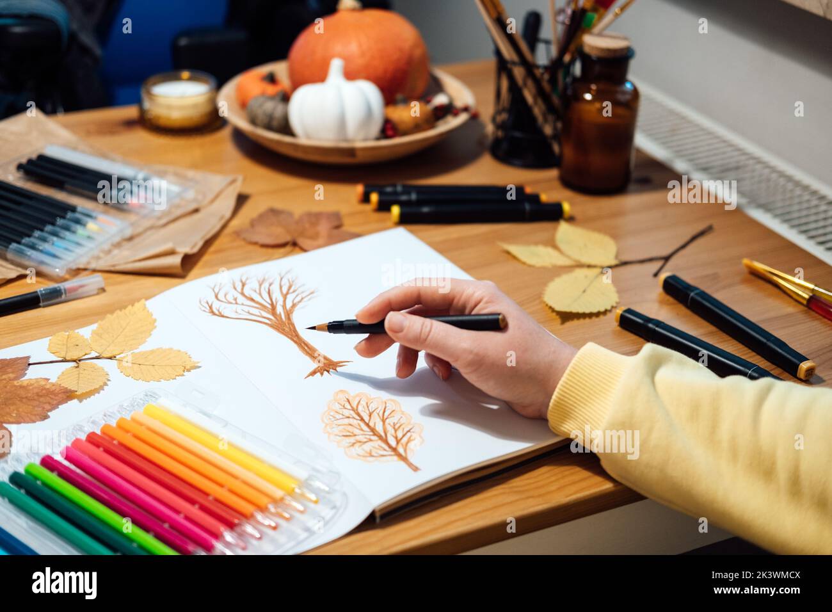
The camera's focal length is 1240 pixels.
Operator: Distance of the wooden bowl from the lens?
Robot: About 118.4 centimetres.
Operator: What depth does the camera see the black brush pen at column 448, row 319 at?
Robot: About 88.4 centimetres.
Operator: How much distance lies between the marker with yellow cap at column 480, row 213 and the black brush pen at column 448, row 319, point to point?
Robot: About 27.3 centimetres.
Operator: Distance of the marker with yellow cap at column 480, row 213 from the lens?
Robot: About 113.8 centimetres.
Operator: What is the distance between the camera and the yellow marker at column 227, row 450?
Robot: About 83.7 centimetres.
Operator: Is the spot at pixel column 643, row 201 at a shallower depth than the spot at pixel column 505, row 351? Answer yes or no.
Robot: No.
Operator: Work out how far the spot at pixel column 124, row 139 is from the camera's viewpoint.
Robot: About 127.2 centimetres.
